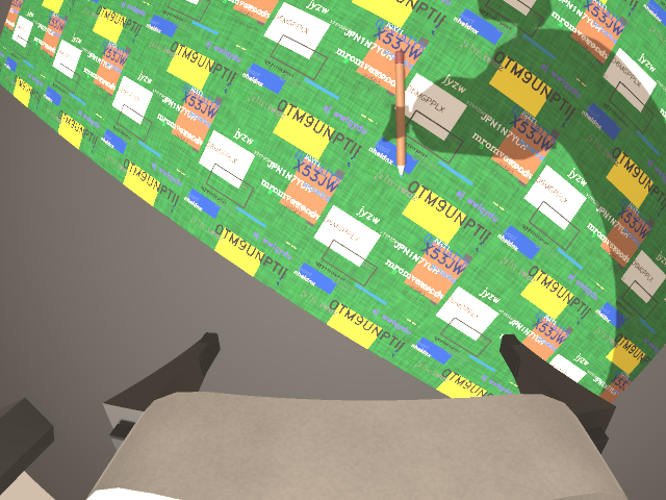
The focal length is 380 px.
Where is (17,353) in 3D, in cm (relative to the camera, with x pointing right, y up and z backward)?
(-207.7, -66.8, -185.0)

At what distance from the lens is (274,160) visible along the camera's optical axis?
1.310ft

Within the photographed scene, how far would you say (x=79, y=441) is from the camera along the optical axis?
1965 mm

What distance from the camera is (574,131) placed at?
322 millimetres

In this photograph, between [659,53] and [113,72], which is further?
[113,72]

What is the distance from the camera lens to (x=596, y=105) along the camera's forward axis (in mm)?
307

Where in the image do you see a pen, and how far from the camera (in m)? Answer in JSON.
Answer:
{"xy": [400, 111], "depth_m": 0.349}

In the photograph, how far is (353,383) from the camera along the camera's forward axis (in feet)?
4.278

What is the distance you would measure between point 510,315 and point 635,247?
0.560ft

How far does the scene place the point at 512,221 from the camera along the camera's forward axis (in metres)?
0.364

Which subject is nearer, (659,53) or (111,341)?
(659,53)

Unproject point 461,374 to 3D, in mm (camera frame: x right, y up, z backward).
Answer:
(155, -152, -430)

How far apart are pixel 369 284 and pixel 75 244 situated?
5.019 ft

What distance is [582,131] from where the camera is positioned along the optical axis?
1.048 feet

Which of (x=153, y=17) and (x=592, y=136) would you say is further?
(x=153, y=17)

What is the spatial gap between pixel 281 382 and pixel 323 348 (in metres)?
0.243

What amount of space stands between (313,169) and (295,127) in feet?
0.158

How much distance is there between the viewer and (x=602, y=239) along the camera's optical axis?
0.346 meters
